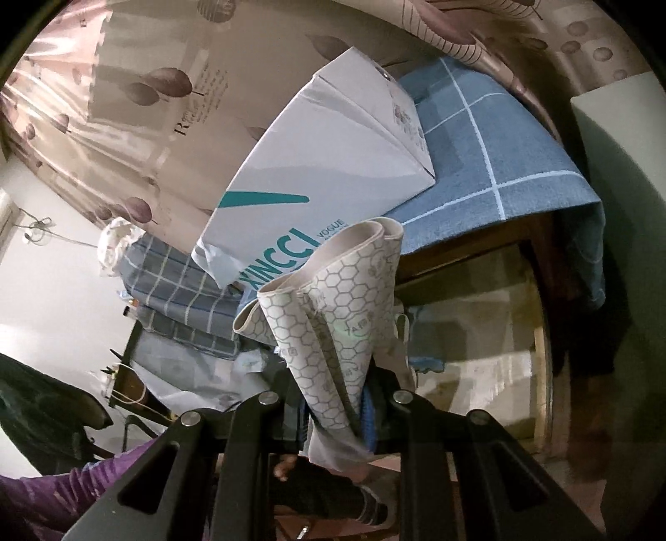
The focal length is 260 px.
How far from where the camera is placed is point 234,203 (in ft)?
0.69

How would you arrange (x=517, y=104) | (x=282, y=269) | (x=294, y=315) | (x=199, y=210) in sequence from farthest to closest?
(x=199, y=210), (x=282, y=269), (x=517, y=104), (x=294, y=315)

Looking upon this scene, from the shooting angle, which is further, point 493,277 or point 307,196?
point 493,277

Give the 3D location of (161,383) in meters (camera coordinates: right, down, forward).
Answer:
(-0.775, 0.456, 0.910)

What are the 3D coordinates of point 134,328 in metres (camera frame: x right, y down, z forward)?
(-0.915, 0.209, 0.916)

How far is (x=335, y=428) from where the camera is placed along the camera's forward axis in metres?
0.09

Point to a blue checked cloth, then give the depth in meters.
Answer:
(499, 166), 0.118 meters

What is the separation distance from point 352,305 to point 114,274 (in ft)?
5.66

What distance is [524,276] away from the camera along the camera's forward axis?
0.902 feet

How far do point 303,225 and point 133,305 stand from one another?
4.873 ft

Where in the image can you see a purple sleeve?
(50, 491)

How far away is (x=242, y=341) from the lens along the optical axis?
1.07 m

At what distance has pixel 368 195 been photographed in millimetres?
185

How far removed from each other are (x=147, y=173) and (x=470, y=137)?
31.56 inches

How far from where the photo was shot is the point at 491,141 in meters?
0.13

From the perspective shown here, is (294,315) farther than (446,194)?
No

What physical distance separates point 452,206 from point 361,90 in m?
0.11

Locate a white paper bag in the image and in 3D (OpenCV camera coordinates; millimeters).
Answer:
(333,158), at (1, -86, 162)

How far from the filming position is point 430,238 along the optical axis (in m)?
0.14

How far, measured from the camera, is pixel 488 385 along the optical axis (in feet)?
0.85
